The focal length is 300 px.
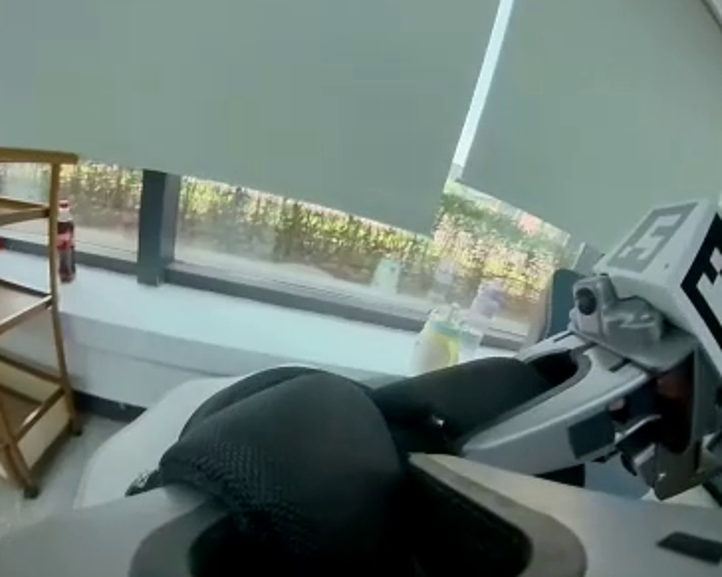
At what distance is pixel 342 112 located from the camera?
808 millimetres

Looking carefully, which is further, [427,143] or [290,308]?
[290,308]

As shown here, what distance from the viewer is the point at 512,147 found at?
0.937 m

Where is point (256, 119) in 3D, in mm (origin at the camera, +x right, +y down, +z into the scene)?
(-294, -487, 774)

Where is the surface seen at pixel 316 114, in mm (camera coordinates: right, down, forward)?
(-126, -507, 799)

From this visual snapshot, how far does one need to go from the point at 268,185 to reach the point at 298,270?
39.1cm

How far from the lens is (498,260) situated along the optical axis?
127.5 cm

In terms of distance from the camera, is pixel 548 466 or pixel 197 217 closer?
pixel 548 466

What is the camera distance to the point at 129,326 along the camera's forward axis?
2.227 ft

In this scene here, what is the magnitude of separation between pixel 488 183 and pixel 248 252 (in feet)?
2.958

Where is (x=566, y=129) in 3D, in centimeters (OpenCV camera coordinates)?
(77.1, -61.1, 94.0)

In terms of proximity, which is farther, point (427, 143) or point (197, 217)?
point (197, 217)

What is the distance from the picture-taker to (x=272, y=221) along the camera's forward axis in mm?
1063

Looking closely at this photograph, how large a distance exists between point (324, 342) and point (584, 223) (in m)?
1.167

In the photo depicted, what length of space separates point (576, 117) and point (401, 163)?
0.749 meters

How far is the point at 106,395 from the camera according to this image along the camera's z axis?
754 millimetres

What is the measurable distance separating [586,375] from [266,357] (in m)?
0.766

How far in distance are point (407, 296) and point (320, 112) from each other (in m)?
0.789

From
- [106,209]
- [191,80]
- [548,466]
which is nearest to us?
[548,466]

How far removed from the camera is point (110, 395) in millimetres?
758

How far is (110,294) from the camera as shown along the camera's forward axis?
76.9 cm

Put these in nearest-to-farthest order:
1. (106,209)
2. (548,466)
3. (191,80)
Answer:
(548,466)
(191,80)
(106,209)

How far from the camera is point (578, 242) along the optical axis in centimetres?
129.1
